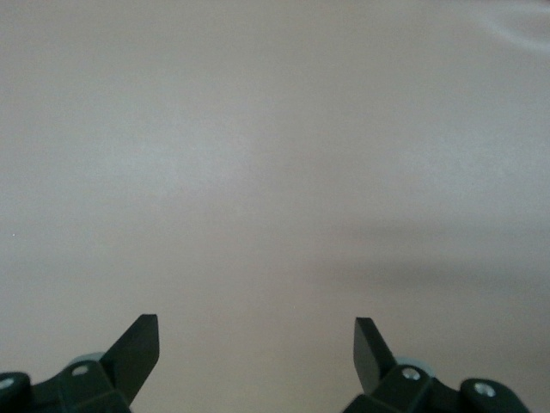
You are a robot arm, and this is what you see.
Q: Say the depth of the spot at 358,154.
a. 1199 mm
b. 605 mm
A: b.
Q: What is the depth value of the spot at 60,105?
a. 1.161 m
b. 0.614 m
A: b.
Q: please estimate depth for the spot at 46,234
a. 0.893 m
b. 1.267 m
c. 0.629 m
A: c.
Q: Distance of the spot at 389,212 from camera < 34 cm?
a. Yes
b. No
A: b.
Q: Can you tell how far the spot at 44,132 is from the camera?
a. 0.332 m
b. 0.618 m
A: b.
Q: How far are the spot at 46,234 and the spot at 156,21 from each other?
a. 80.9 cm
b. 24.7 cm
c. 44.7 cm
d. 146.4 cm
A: c.
